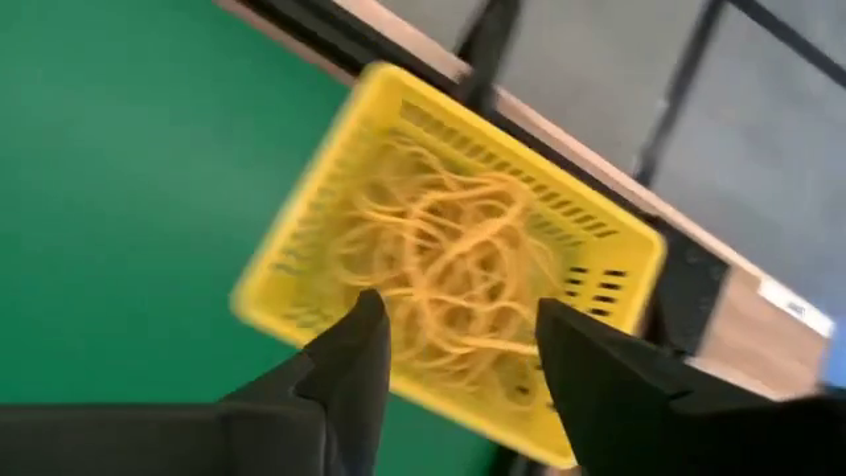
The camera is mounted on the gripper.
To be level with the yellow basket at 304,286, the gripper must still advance 8.3 cm.
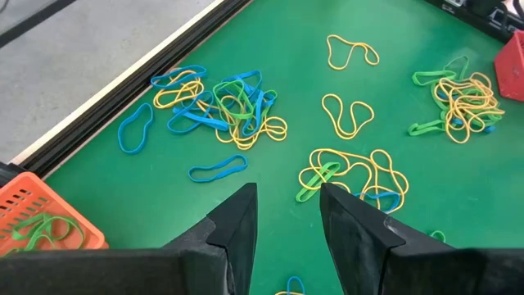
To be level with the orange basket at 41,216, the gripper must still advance 14.9 cm.
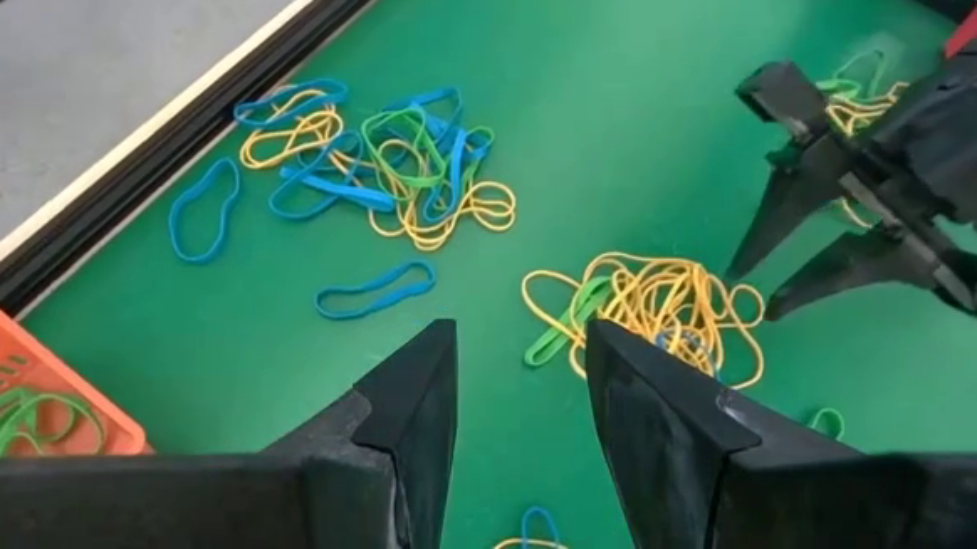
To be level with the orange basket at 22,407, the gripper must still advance 14.2 cm.
